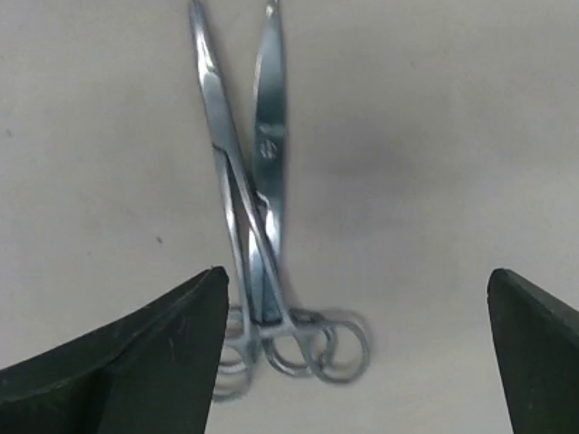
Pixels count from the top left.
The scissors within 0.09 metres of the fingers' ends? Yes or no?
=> Yes.
